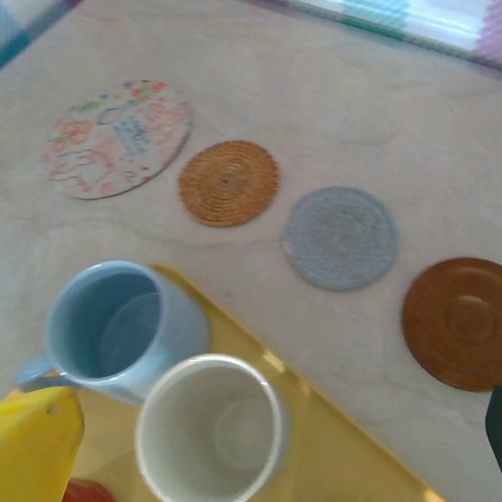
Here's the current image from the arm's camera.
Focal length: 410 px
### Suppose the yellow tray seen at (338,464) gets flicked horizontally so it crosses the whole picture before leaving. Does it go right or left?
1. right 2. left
2.

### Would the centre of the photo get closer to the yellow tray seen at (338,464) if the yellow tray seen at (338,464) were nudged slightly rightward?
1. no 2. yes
1.

